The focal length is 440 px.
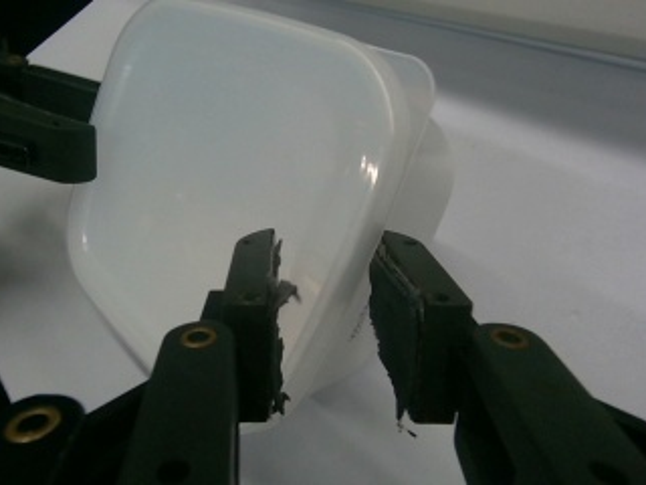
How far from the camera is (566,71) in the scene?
0.710 ft

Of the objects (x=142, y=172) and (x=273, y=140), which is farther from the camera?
(x=142, y=172)

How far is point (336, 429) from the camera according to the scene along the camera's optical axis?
0.541 ft

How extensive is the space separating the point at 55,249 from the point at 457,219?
0.743 ft

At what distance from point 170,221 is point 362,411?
0.099 metres

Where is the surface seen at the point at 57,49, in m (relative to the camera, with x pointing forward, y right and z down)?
(0.377, -0.241, -0.175)

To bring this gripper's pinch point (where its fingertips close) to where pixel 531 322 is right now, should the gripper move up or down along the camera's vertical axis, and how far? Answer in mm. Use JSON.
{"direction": "down", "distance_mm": 23}

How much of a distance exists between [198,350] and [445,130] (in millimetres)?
189

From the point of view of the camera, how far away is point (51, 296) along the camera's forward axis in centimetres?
23.4

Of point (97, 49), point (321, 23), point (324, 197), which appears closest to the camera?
point (324, 197)

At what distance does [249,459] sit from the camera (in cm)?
16.6

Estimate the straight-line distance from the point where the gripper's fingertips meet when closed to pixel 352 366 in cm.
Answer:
7.6

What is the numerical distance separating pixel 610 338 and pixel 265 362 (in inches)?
5.49

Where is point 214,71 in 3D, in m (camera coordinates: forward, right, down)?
(0.141, -0.036, -0.056)

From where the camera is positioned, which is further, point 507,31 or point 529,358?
point 507,31

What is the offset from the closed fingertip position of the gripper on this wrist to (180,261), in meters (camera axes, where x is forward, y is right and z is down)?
(0.033, -0.048, 0.000)

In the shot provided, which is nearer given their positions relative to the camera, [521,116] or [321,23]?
[521,116]

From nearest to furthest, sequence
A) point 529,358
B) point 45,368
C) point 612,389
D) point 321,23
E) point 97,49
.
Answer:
point 529,358 → point 612,389 → point 45,368 → point 321,23 → point 97,49

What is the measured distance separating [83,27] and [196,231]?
0.357 m

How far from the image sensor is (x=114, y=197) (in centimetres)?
16.8

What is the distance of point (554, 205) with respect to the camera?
18.6 cm

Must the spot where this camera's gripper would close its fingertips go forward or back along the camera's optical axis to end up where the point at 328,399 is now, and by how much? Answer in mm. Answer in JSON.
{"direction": "forward", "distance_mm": 58}

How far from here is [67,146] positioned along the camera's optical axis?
14.2 cm

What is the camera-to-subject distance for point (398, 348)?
84 millimetres

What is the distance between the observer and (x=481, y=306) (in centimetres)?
17.4

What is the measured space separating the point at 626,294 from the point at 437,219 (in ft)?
0.236

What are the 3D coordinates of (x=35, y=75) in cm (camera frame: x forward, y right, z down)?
(17.1, -11.9, -6.9)
